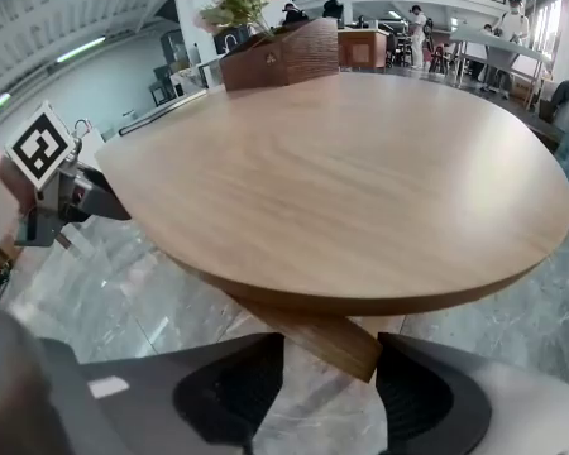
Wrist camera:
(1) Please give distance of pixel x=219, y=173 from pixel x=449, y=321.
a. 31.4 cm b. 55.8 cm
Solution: b
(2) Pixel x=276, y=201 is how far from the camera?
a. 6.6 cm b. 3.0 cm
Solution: a
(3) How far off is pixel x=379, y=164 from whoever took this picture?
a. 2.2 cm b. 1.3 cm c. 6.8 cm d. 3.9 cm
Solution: c
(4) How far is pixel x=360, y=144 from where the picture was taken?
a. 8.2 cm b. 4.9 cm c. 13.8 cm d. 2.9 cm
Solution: a
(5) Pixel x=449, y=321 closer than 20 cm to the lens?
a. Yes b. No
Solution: b
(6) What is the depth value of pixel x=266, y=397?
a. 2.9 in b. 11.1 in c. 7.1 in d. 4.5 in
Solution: a
